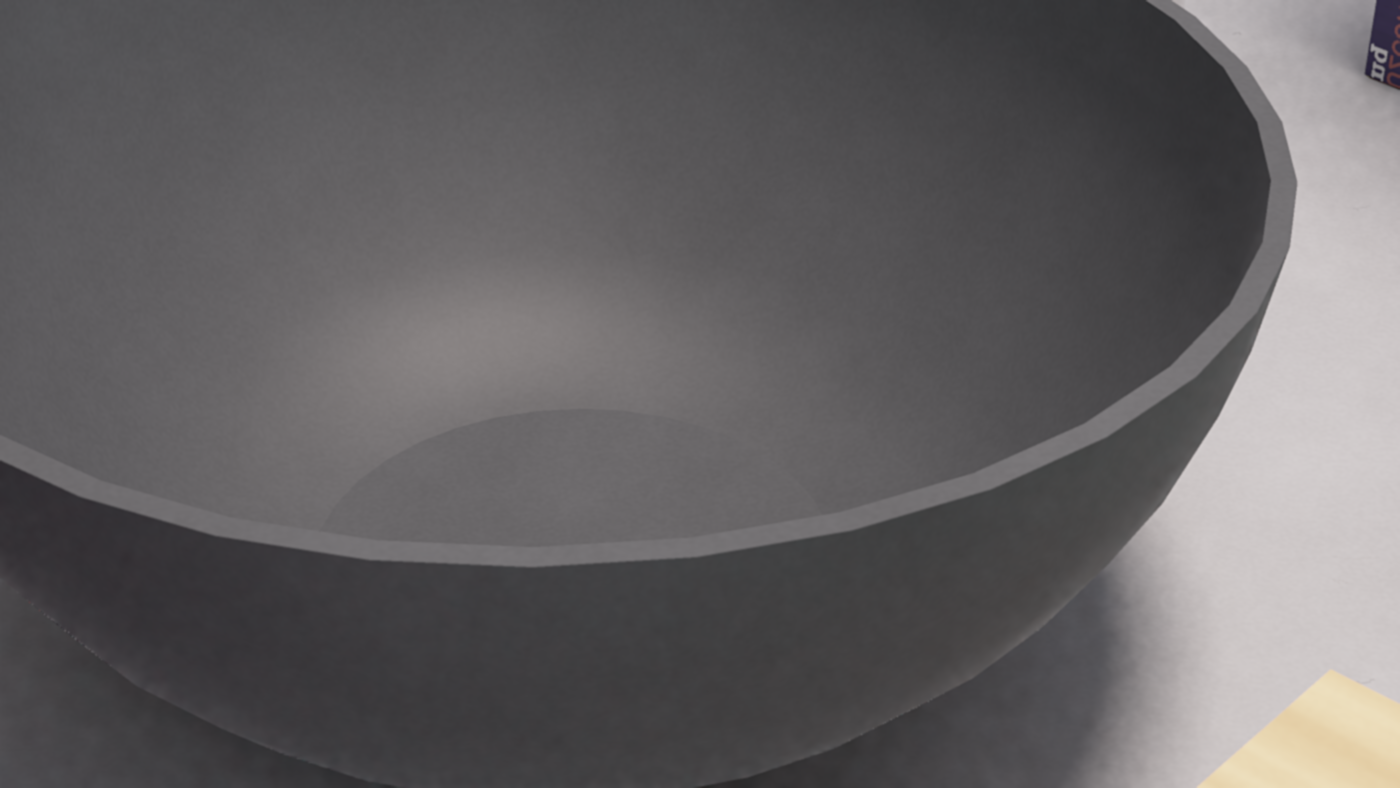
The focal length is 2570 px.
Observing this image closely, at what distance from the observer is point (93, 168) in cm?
35.1

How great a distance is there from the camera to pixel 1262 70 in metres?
0.470

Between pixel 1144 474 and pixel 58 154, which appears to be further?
pixel 58 154

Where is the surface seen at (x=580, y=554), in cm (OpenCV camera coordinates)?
(-1.1, 1.5, 23.5)

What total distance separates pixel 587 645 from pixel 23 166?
137 mm

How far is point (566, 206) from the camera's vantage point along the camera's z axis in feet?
1.257

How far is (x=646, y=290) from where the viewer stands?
38.0 cm

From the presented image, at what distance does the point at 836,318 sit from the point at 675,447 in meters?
0.031

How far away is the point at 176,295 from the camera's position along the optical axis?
35.7 cm

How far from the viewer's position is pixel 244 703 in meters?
0.261

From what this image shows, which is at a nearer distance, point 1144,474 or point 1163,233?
point 1144,474

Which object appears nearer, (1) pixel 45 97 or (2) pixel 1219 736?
(2) pixel 1219 736

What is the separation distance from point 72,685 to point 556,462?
73 millimetres

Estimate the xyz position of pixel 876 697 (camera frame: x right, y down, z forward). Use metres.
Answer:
(0.018, 0.031, 0.266)

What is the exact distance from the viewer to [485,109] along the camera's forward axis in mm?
383

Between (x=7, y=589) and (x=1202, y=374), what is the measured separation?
6.51 inches

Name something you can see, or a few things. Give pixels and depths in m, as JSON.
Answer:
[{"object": "bowl", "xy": [605, 356], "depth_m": 0.376}]

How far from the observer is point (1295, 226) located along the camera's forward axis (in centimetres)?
42.2
